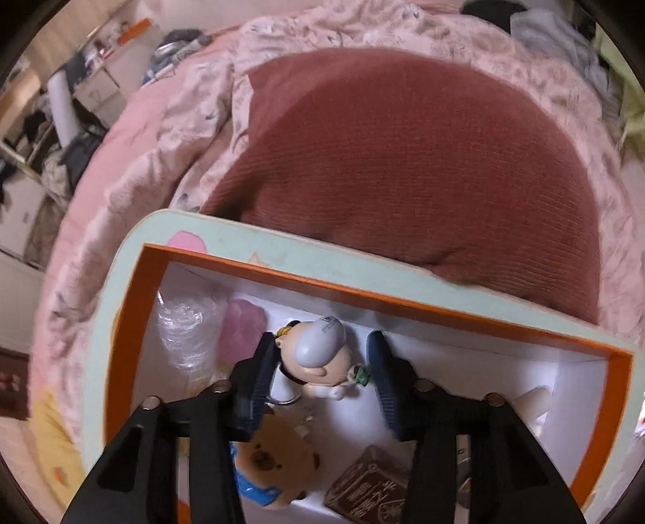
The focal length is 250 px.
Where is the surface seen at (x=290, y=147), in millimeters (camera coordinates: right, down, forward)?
(-17, -70, 123)

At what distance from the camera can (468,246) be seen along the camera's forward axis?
0.338 ft

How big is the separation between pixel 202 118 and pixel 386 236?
400mm

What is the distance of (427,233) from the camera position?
4.32 inches

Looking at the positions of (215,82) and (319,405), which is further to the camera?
(215,82)

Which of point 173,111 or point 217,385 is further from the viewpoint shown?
point 173,111

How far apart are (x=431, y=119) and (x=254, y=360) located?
0.445ft

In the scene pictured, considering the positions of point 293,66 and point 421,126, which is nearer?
point 421,126

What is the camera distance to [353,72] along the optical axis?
0.108 m

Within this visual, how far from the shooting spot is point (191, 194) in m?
0.341

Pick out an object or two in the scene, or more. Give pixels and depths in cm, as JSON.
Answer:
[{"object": "figurine", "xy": [319, 359], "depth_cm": 9.7}, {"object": "plush bear", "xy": [274, 464], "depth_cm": 8.8}]

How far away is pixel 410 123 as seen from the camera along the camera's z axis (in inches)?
3.92

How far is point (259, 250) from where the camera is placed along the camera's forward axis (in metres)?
0.151

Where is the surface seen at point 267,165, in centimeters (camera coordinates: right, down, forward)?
(-3.1, -6.4, 13.4)

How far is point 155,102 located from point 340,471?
3.457 ft

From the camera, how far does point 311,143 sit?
118 millimetres

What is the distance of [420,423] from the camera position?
2.38 inches

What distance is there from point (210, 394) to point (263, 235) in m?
0.107
